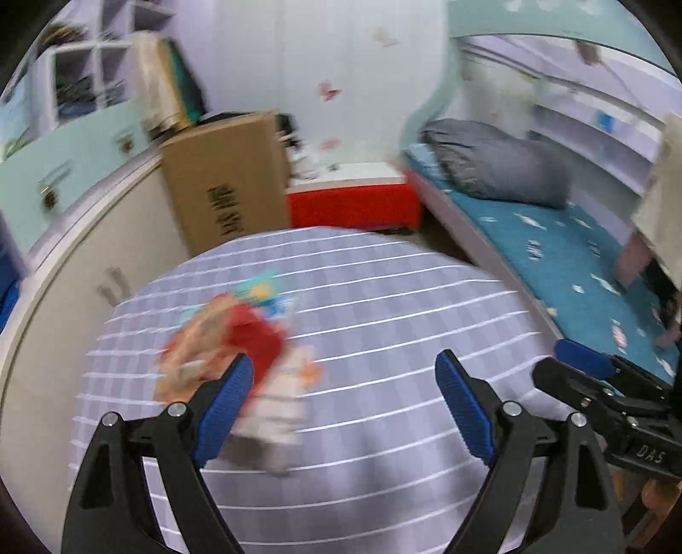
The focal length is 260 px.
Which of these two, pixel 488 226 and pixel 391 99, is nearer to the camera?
pixel 488 226

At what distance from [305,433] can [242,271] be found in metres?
0.232

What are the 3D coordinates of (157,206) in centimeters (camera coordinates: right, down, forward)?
(-68.6, -28.7, 75.1)

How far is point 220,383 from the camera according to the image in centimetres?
8.6

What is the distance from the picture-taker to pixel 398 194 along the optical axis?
1.446 m

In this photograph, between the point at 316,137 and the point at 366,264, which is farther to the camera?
the point at 316,137

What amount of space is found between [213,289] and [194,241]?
85.1 centimetres

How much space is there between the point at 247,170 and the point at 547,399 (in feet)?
3.401

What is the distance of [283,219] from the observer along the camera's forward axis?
3.453 feet

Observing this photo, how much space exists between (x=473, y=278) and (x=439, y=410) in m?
0.193

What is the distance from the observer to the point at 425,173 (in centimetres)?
138.6

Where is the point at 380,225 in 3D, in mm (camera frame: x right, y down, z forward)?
(219, -358, 1562)

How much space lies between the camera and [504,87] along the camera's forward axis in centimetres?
122.2

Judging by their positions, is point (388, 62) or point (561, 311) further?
point (388, 62)

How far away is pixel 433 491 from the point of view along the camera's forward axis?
153 mm

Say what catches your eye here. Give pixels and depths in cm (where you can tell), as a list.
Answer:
- person [657, 213]
- cardboard box [226, 188]: 88.2 cm
- teal cover [554, 256]: 83.3 cm
- red bench [350, 205]: 144.4 cm
- purple checked cloth [384, 298]: 30.4 cm

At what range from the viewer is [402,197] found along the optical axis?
1.463 metres

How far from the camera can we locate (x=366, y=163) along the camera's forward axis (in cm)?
159.0
